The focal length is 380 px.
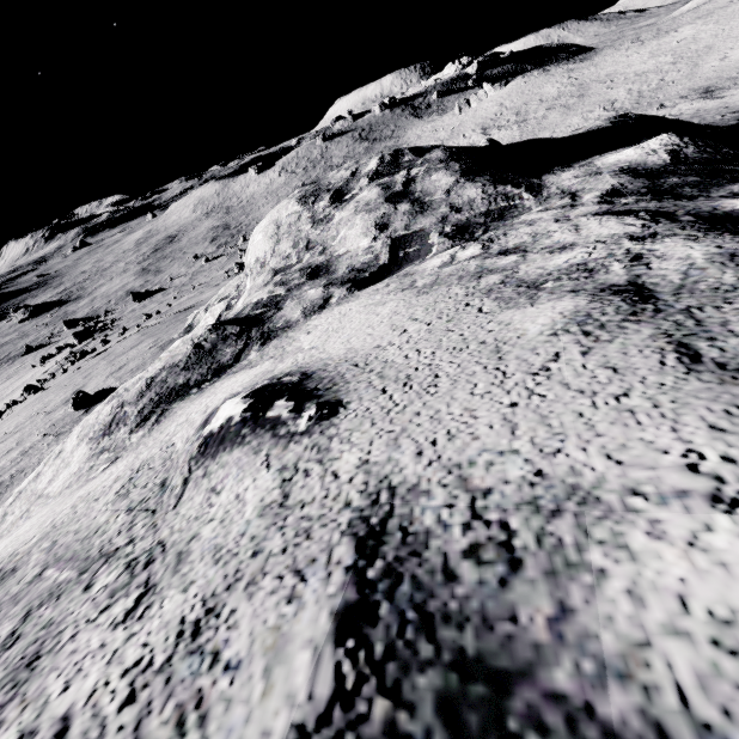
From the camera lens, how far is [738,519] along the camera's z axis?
826 millimetres

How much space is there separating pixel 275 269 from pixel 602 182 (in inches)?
170

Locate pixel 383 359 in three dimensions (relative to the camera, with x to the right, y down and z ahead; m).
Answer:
(0.07, -0.06, 2.06)

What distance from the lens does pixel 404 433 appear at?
1.44 metres

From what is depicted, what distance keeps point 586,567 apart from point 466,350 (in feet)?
3.59

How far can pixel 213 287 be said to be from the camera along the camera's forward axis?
2841cm

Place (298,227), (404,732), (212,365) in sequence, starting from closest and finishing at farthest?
(404,732) < (212,365) < (298,227)

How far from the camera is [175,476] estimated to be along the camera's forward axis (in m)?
1.86

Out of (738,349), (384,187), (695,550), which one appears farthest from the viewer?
(384,187)

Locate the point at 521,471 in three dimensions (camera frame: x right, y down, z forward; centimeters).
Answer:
(44, 30, 112)

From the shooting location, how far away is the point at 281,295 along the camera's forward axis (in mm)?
4664

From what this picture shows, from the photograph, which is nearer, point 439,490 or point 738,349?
point 439,490

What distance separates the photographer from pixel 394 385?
1755 millimetres

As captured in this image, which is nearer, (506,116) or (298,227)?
(298,227)

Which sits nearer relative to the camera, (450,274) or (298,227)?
(450,274)

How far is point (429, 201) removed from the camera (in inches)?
189

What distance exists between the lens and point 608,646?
0.73 m

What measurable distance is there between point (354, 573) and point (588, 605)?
1.76 ft

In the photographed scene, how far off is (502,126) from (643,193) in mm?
66589

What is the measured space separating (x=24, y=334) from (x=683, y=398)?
7973cm

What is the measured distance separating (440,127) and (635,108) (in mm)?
47190

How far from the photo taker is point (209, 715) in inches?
32.2

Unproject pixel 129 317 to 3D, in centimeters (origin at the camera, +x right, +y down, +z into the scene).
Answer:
(-2344, -513, 3702)
